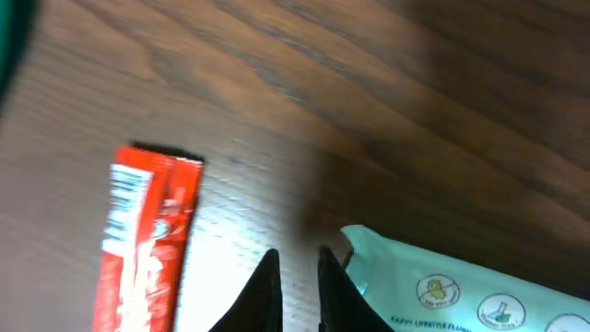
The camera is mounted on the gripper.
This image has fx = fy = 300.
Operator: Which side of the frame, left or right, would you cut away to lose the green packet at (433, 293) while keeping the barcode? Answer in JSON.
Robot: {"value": "right"}
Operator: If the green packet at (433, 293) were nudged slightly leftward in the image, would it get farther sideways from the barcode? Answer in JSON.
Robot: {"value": "no"}
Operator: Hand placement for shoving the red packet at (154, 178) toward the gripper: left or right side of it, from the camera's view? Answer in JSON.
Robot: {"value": "left"}
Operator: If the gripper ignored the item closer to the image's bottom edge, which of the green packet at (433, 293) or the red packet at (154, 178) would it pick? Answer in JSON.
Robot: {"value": "the red packet"}
